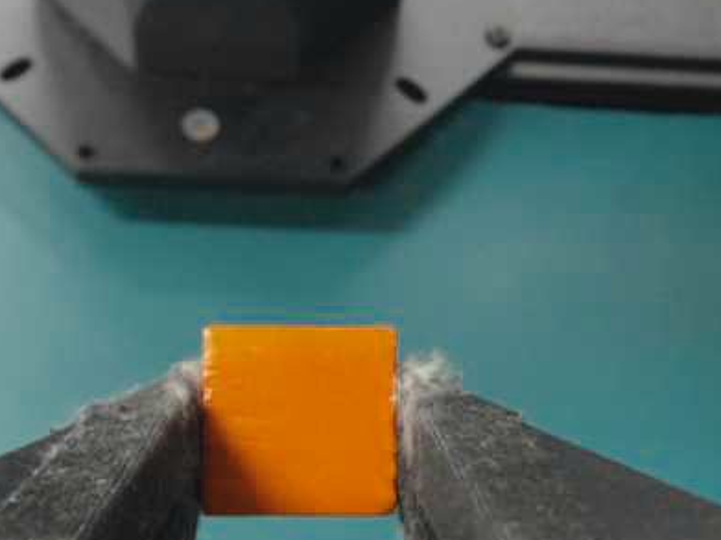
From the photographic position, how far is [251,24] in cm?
33.4

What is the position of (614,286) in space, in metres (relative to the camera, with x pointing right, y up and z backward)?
(0.077, -0.005, -0.365)

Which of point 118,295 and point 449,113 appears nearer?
point 118,295

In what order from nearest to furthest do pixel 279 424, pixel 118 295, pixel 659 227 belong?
1. pixel 279 424
2. pixel 118 295
3. pixel 659 227

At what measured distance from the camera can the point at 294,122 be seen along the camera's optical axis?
1.161ft

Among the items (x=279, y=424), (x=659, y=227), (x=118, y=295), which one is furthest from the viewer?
(x=659, y=227)

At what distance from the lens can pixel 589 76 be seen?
38.6 cm

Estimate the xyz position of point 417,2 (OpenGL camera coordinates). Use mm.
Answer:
(18, 83, -378)

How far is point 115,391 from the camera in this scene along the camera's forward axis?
1.064ft

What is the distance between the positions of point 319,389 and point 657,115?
0.897 feet

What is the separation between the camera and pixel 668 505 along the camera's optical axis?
97mm

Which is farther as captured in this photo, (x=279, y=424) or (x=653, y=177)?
(x=653, y=177)

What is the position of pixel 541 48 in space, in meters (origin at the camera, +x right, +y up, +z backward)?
(0.057, 0.070, -0.386)

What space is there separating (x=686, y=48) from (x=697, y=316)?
9.1cm

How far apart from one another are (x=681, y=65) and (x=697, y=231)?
2.18 inches

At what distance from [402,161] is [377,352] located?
0.750 feet

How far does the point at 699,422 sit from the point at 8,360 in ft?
0.641

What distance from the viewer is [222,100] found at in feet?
1.158

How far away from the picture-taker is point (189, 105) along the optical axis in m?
0.351

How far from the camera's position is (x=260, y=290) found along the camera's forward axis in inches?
13.71

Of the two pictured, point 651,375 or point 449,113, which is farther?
point 449,113

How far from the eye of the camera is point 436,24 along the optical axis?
37.6 cm

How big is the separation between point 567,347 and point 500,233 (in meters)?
0.042
